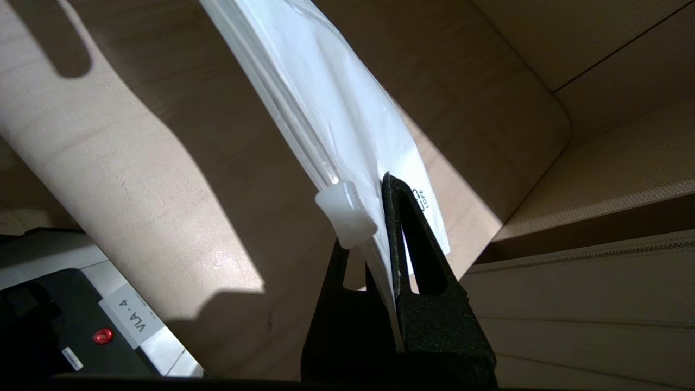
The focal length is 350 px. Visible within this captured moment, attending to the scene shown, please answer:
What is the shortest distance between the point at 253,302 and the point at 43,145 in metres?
0.146

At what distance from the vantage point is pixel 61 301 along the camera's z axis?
0.585m

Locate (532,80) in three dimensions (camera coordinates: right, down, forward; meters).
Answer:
(0.171, -0.107, 0.328)

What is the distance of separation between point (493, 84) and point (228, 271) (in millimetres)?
267

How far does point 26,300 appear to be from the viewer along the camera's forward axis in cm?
58.1

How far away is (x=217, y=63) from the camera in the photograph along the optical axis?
0.231 metres

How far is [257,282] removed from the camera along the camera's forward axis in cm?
20.0

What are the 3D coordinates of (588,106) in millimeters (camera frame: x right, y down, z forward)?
(208, -77, 304)

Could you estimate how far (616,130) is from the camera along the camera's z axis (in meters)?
0.266

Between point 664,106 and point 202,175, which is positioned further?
point 664,106

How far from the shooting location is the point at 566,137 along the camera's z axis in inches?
12.59

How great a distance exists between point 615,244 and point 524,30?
0.219 meters

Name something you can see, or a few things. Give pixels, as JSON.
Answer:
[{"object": "printed bag", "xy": [331, 103]}]

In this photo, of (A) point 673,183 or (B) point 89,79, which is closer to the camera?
(A) point 673,183

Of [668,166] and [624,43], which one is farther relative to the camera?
[624,43]

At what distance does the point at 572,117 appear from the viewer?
1.056ft

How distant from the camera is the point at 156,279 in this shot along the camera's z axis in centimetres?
18.8

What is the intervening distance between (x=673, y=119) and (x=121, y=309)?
0.756 metres
